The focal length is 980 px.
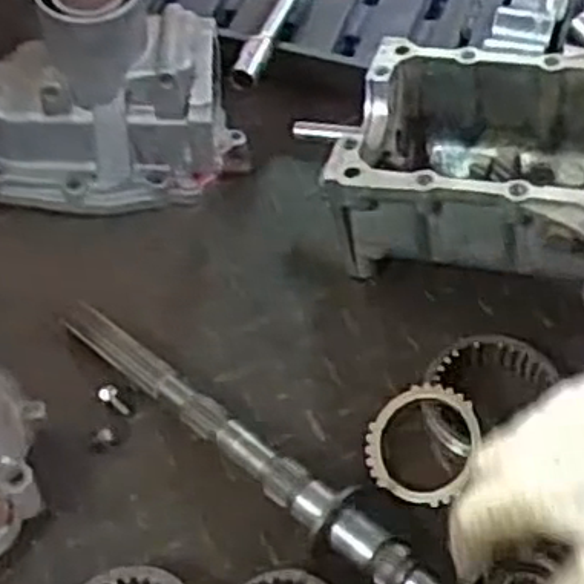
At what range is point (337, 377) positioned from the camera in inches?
23.69

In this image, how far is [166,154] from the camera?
2.236ft

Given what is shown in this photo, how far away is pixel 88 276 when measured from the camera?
0.655 m

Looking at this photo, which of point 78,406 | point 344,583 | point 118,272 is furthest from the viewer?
point 118,272

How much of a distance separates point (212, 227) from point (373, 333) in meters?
0.140

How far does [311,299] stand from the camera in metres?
0.640

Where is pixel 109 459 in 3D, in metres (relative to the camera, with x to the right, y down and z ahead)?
(-0.104, 0.096, 0.571)

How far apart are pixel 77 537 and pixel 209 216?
0.796 ft

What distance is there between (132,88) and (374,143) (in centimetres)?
16.2

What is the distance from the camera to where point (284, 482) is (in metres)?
0.526

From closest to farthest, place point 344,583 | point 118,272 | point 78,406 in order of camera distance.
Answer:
point 344,583, point 78,406, point 118,272

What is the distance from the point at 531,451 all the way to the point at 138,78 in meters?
0.366

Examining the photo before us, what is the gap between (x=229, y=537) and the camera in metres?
0.539

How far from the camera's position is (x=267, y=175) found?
707 millimetres

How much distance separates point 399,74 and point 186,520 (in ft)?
1.029

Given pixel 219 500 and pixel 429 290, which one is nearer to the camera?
pixel 219 500

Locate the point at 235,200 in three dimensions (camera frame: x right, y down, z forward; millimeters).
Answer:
(-39, -65, 695)

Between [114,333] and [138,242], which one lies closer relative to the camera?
[114,333]

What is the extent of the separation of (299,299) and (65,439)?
0.556 ft

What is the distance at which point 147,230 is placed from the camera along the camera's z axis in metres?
0.688

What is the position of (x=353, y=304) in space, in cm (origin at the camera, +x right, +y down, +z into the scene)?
(4.0, 0.8, 63.8)

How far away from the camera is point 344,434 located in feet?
1.888
